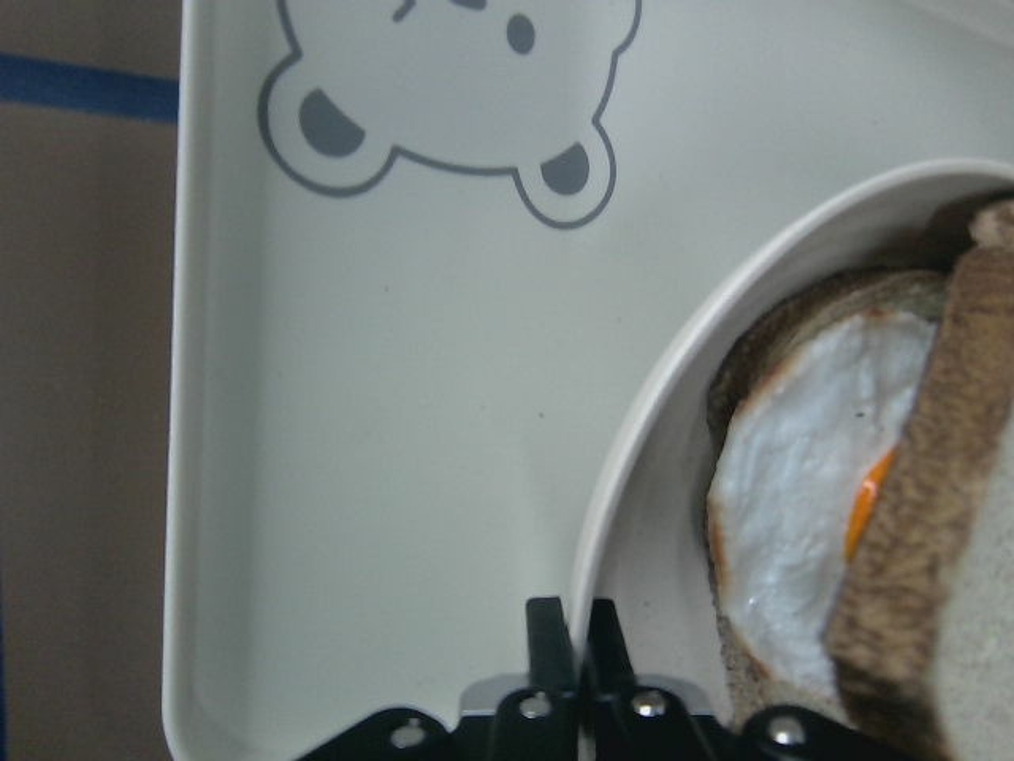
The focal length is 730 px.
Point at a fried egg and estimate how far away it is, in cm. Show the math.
Pixel: (815, 432)
Endpoints: (753, 658), (847, 317)
Size in the image = √((847 - 753)² + (658 - 317)²) = 354 px
Physical size ≈ 8.4 cm
Depth = focal length · physical size / size in the image = 730 · 8.4 / 354 = 17.3 cm
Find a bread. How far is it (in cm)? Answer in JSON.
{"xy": [921, 625], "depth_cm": 15.1}
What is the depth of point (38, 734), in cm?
17.2
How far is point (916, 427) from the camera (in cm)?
17.1
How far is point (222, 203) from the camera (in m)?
0.18
